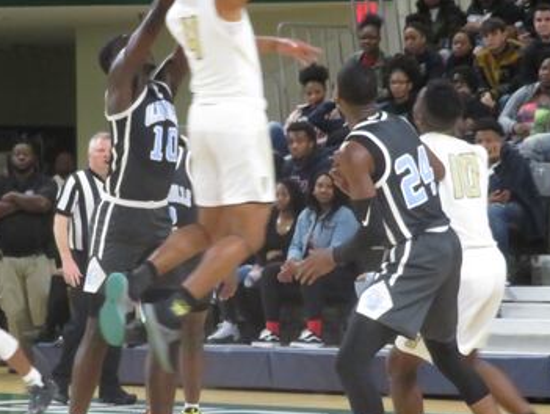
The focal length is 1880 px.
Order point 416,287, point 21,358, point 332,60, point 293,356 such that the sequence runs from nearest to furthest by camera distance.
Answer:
1. point 416,287
2. point 21,358
3. point 293,356
4. point 332,60

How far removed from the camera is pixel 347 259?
26.6 feet

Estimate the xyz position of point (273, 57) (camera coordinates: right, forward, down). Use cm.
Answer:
(-2, 2078, -166)

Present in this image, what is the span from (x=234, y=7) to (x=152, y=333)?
4.76ft

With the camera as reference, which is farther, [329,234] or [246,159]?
[329,234]

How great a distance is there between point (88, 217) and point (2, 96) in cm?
1434

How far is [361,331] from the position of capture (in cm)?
778

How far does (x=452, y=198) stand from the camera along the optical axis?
8452mm

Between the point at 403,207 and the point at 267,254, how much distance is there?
7933 millimetres

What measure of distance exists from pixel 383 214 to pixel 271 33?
13.5 metres

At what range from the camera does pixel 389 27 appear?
66.5 ft

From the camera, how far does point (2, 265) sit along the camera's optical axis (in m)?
17.3

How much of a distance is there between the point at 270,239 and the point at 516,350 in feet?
7.69

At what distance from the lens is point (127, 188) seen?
9.03 m

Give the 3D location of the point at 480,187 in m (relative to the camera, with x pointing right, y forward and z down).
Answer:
(0.93, 8.55, -0.09)

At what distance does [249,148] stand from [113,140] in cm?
108

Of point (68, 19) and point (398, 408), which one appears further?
point (68, 19)

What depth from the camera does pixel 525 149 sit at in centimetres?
1582

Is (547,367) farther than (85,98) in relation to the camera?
No

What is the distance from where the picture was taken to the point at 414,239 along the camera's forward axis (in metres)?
7.92

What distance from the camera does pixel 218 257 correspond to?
8.05 m

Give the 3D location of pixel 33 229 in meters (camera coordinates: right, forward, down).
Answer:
(-2.22, 17.28, 0.21)

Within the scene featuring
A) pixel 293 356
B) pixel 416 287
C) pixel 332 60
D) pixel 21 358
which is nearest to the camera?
pixel 416 287
